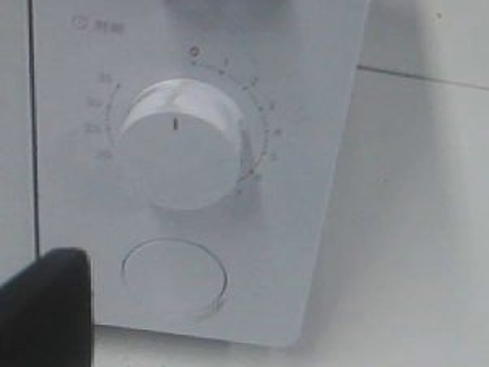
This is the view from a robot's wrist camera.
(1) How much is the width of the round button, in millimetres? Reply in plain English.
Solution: Around 33 millimetres, I'd say.
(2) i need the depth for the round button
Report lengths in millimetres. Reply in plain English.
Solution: The round button sits about 271 millimetres away.
